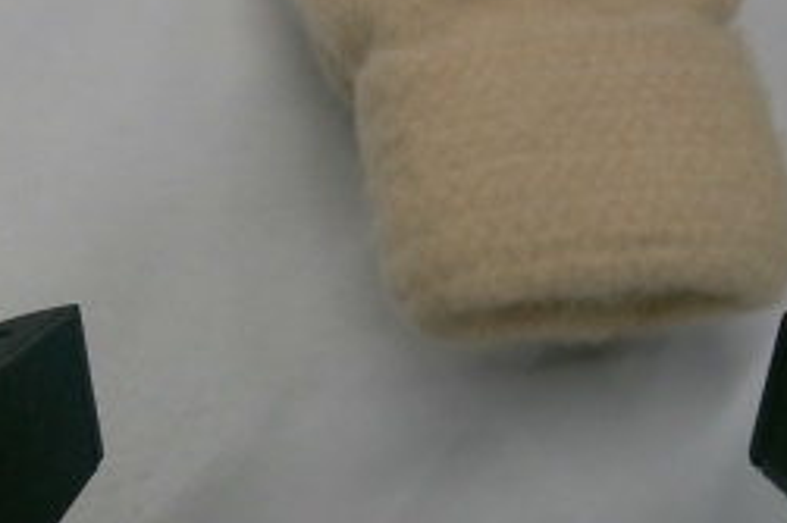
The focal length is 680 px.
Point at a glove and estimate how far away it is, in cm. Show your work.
Location: (578, 176)
Opposite edges: (365, 158), (779, 158)
Span in pixels = 779 - 365 = 414 px
Actual span ≈ 7.1 cm
Distance = focal length × actual span / span in pixels = 680 × 7.1 / 414 = 11.7 cm
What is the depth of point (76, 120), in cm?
16.3
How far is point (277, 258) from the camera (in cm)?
14.8
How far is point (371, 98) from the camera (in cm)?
11.9
